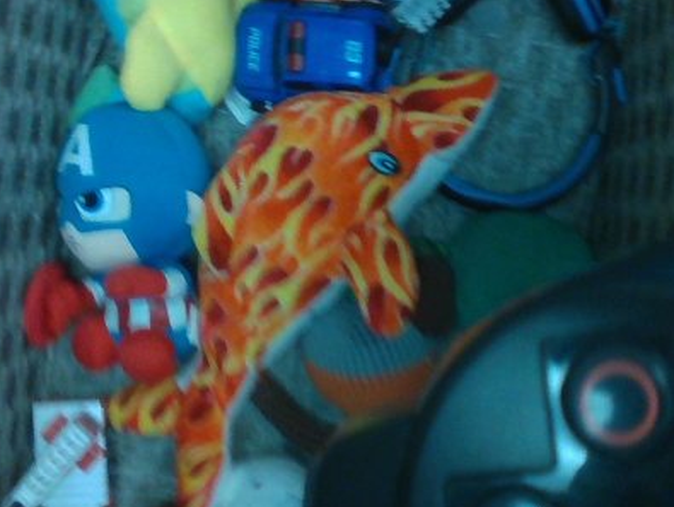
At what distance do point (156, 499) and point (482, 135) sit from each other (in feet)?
0.96

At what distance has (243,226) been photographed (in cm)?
55.4

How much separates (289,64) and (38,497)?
284mm

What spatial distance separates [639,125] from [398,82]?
14.1 centimetres

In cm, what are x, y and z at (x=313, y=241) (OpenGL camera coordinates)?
(-1.3, 0.6, -54.3)

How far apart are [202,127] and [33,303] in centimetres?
13.5

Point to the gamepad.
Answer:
(639, 499)

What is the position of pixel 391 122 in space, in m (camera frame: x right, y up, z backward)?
(0.029, 0.071, -0.556)

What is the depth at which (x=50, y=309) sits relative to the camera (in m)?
0.57

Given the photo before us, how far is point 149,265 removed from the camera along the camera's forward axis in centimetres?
57.8

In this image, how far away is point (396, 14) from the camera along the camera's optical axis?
22.21 inches

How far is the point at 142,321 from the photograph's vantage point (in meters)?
0.58

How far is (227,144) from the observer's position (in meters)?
0.60

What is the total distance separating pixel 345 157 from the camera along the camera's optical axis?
548 mm

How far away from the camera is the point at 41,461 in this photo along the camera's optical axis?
0.60 meters
